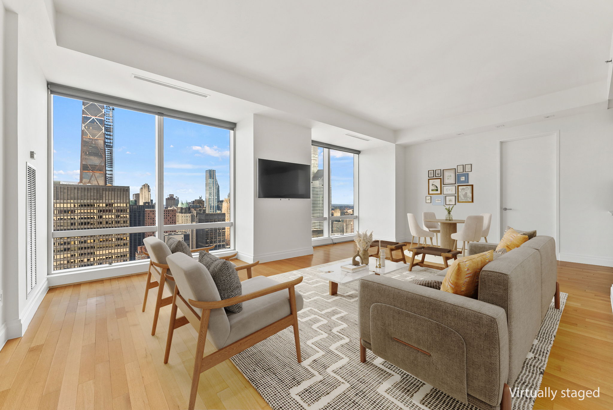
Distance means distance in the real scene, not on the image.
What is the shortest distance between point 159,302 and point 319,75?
11.7 ft

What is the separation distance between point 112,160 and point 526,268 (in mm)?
5009

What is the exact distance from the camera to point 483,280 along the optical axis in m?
1.34

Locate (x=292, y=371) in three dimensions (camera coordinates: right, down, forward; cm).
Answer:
(-9, 111, 169)

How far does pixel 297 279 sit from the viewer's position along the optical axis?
70.5 inches

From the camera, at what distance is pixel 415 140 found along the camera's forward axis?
654 cm

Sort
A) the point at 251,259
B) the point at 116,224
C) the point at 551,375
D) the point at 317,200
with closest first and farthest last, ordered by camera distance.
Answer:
the point at 551,375, the point at 116,224, the point at 251,259, the point at 317,200

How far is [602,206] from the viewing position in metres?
4.42

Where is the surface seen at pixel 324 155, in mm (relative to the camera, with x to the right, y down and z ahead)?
(478, -1335, 6938)

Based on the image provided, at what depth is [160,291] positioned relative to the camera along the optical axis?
216 centimetres

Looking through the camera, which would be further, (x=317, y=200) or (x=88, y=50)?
(x=317, y=200)

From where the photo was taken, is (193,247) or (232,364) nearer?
(232,364)

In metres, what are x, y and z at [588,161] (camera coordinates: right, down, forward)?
(5.01, -0.78, 4.52)

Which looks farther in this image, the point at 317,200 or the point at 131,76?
the point at 317,200

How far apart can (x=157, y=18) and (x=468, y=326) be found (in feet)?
12.3

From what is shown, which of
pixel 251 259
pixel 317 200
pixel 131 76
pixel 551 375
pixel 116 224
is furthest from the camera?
pixel 317 200

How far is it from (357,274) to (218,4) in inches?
124

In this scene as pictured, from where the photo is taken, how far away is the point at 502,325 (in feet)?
3.80

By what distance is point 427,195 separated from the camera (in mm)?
6684

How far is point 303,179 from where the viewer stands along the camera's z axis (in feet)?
17.6

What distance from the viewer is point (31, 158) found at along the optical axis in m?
2.62

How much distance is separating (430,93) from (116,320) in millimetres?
5448

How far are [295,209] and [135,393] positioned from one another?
403cm
